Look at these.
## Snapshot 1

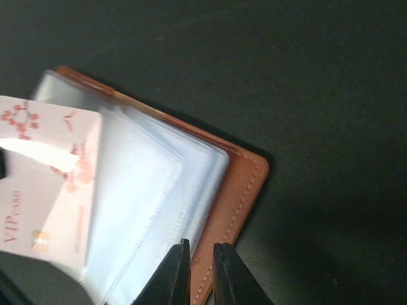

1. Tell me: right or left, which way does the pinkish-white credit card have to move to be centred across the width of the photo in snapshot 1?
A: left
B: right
B
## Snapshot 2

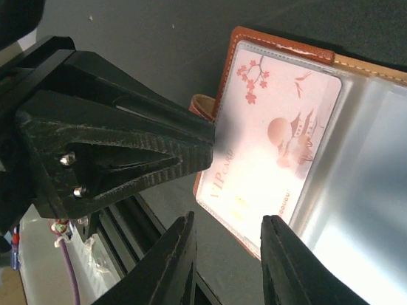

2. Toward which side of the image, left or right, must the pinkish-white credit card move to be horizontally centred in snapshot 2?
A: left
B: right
A
